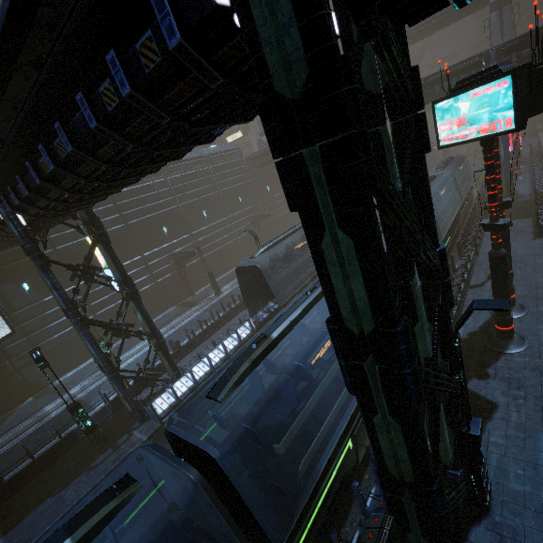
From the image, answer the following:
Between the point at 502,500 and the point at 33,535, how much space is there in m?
15.4

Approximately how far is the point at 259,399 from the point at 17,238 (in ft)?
38.4

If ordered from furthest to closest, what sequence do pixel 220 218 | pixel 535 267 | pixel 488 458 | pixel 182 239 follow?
pixel 220 218 > pixel 182 239 > pixel 535 267 > pixel 488 458

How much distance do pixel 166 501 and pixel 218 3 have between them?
1481cm

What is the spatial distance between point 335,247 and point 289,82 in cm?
188

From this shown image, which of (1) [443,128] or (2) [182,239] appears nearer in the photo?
(1) [443,128]

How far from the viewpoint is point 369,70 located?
4909 millimetres

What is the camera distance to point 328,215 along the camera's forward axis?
3.68 m

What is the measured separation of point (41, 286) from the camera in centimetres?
2337

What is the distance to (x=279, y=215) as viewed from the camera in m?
44.5

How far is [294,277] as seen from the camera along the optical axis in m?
21.3

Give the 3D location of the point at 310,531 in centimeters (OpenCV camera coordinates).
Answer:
(92, 604, 676)

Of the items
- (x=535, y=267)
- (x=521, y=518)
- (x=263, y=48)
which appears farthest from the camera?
(x=535, y=267)

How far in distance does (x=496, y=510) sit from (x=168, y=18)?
11.4 metres

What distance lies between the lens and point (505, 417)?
8810mm

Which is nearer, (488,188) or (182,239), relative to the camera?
(488,188)

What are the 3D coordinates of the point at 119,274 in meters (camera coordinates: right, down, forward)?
(-7.24, 0.15, 14.62)

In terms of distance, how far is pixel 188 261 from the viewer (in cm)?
3259

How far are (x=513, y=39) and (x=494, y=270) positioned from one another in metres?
23.5

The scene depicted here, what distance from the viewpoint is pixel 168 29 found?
3671 millimetres

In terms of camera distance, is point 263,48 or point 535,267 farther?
point 535,267

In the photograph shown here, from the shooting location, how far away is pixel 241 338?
18.7 meters

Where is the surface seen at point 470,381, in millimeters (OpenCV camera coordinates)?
(7173, 3962, 10445)
